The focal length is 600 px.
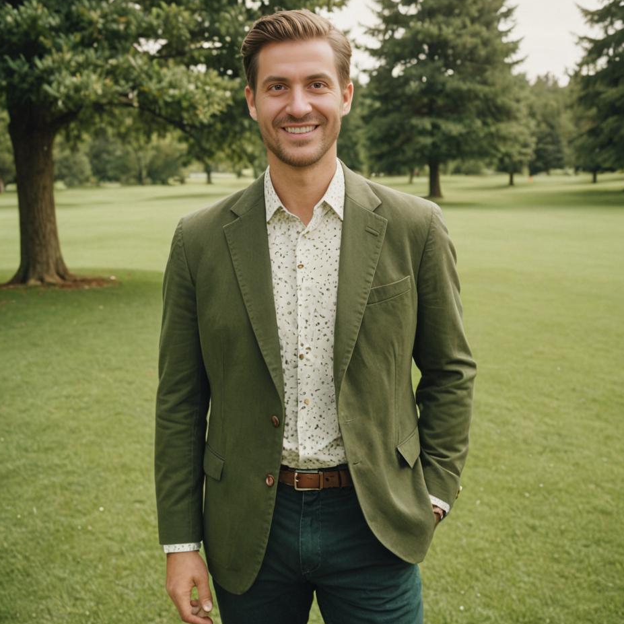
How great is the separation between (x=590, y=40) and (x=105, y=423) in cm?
4958

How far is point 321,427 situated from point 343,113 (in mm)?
1070

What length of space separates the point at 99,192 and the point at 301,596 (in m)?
71.5

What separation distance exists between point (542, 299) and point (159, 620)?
1027 cm

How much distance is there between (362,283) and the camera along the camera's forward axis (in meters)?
1.89

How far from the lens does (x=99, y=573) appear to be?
12.5ft

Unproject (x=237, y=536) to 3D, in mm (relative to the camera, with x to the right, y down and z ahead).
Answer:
(-244, 732, 1954)

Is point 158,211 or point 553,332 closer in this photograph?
point 553,332

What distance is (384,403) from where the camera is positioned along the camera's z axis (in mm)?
1948

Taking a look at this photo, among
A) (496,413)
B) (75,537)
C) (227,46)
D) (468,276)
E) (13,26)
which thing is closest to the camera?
(75,537)

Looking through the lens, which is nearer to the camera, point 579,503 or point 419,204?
point 419,204

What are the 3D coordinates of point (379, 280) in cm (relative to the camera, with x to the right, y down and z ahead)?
(22, -10, 191)

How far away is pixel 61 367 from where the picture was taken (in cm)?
781

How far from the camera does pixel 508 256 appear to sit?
1783 centimetres

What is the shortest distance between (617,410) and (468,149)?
4064cm

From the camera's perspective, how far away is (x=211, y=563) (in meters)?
2.03

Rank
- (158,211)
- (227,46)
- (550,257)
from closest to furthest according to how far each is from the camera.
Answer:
(227,46) < (550,257) < (158,211)

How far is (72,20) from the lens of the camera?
9439 millimetres

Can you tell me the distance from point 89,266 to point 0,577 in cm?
1378

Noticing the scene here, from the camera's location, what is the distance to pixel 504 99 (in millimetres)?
43422

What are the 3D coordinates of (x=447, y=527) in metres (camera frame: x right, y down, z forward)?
(0.97, 1.55, 4.33)

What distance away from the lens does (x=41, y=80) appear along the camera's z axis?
905 centimetres

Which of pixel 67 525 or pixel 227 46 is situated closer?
pixel 67 525
